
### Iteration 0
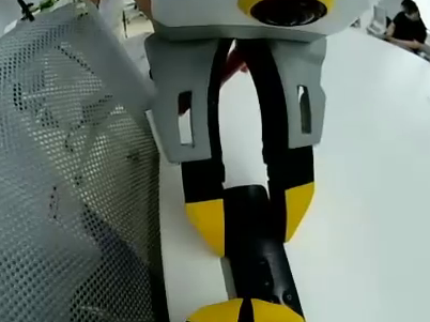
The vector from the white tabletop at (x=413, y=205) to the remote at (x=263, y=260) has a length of 17.7 cm.

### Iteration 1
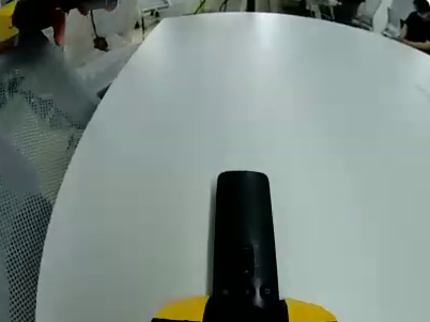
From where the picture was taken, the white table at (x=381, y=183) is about 16.0 cm away.
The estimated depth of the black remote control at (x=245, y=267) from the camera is 10.4 cm.
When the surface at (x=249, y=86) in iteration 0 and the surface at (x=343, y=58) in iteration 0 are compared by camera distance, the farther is the surface at (x=343, y=58) in iteration 0.
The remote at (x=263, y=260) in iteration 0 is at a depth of 12.6 cm.
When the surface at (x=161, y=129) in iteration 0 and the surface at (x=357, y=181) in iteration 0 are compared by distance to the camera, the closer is the surface at (x=161, y=129) in iteration 0.
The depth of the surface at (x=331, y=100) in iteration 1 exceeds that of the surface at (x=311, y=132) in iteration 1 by 4.0 cm.
